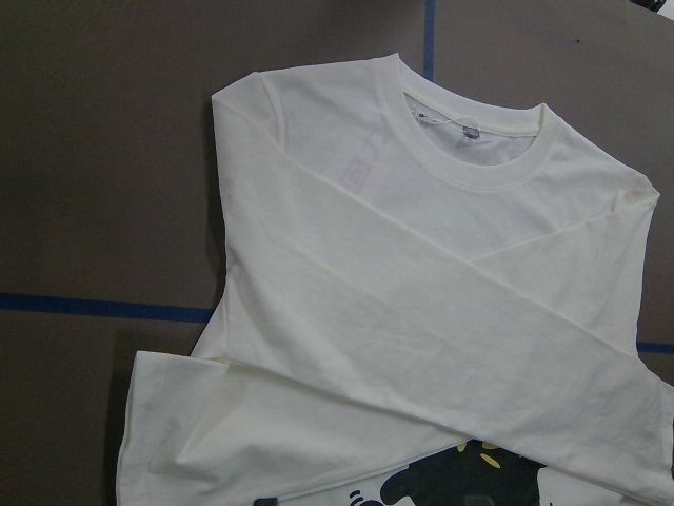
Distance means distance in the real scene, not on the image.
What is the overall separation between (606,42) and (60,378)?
0.619m

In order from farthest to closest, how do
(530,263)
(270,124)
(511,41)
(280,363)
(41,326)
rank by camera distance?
1. (511,41)
2. (530,263)
3. (270,124)
4. (280,363)
5. (41,326)

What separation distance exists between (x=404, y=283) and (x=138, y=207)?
8.24 inches

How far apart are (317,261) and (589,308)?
278 mm

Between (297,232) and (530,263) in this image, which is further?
(530,263)

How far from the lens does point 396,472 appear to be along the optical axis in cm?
37.4

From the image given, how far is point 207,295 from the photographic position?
0.345 m

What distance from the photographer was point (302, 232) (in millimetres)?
375

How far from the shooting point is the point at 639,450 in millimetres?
461

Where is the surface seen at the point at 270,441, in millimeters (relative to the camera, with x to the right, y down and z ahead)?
(-47, 129, 341)

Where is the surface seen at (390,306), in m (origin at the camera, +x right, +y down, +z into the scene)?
(0.042, 0.040, 0.392)

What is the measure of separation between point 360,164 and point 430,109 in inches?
3.61

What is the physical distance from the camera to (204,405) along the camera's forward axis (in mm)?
328

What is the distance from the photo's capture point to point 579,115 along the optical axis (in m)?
0.513

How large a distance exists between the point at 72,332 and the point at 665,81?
668 millimetres

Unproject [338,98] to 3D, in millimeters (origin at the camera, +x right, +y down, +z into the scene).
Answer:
(1, -130, 406)

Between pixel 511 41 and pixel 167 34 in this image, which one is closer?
pixel 167 34

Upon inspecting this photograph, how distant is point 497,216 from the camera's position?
451 millimetres

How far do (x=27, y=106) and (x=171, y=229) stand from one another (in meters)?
0.120

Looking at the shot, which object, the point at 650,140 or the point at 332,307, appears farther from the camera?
the point at 650,140

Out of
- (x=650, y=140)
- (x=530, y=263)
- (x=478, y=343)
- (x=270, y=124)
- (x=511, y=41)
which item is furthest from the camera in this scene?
(x=650, y=140)

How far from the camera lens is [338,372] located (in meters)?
0.367

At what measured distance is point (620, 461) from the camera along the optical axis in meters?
0.451
